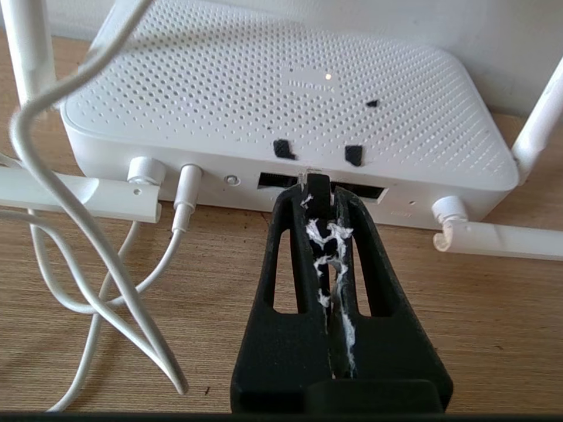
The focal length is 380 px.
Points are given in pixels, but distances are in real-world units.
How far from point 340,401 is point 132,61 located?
168mm

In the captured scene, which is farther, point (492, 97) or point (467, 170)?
point (492, 97)

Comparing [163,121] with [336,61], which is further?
[336,61]

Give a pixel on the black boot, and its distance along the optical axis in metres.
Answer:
(317,196), 0.115 metres

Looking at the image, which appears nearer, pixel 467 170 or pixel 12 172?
pixel 12 172

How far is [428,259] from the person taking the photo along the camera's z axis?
0.604 feet

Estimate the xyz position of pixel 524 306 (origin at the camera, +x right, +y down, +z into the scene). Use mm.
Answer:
(114, 45, 176)

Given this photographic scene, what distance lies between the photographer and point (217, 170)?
0.159 metres

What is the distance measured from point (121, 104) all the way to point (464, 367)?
0.583 feet

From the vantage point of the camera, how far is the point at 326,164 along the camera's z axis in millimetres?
159

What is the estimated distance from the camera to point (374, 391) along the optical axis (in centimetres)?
6.3

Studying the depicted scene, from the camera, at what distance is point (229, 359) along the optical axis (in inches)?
5.53

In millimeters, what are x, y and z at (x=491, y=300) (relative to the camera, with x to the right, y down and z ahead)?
(98, 42, 175)

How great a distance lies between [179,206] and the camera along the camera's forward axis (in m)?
0.146

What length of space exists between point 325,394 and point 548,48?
291 mm

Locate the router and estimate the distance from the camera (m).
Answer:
(284,88), 0.182 m

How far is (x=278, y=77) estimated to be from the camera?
0.188 metres

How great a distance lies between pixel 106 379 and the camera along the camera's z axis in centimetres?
12.9

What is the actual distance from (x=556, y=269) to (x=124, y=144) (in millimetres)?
214
